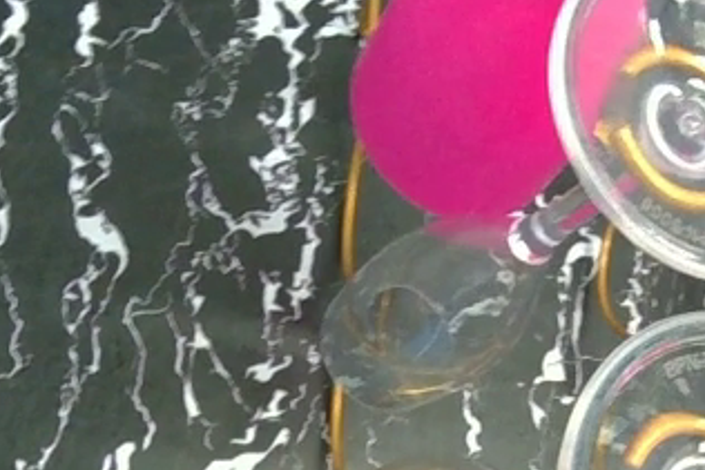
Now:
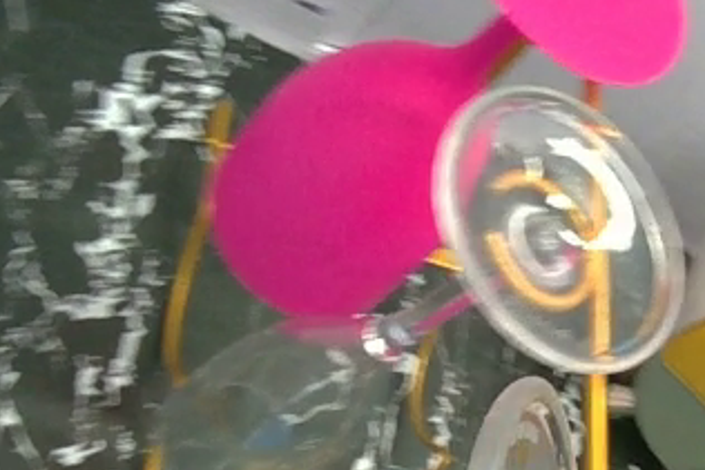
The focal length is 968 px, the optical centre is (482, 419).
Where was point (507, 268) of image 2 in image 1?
[643, 165]
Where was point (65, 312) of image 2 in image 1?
[244, 231]
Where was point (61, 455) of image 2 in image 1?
[255, 372]
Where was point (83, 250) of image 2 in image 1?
[257, 164]
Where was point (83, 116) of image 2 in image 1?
[243, 26]
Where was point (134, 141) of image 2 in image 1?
[291, 45]
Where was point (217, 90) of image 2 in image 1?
out of view
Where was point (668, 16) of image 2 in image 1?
out of view
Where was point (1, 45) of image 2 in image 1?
out of view
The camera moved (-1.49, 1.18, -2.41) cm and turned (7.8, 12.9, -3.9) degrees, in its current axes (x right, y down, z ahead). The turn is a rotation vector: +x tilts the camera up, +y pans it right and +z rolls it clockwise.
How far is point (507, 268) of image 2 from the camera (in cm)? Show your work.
Same point in image 1: (643, 165)
Lens distortion: small
With the camera's turn undone = (643, 165) rotated by (-7.8, -12.9, 3.9) degrees = (434, 308)
Parallax in x = 434 - 507 = -73 px
Pixels from centre = 434 - 482 = -48 px
Depth = (focal length · move right - pixels from centre · move ahead) / parallax = (968 · (-1.49) - (-48) · (-2.41)) / (-73) = (-1442.32 - 115.68) / (-73) = -1558 / (-73) = 21.3 cm
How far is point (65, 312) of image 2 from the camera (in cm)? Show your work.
Same point in image 1: (244, 231)
Lens distortion: small
With the camera's turn undone = (244, 231) rotated by (-7.8, -12.9, 3.9) degrees = (12, 331)
Parallax in x = 12 - 65 = -53 px
Pixels from centre = 12 - 482 = -470 px
Depth = (focal length · move right - pixels from centre · move ahead) / parallax = (968 · (-1.49) - (-470) · (-2.41)) / (-53) = (-1442.32 - 1132.7) / (-53) = -2575.02 / (-53) = 48.6 cm
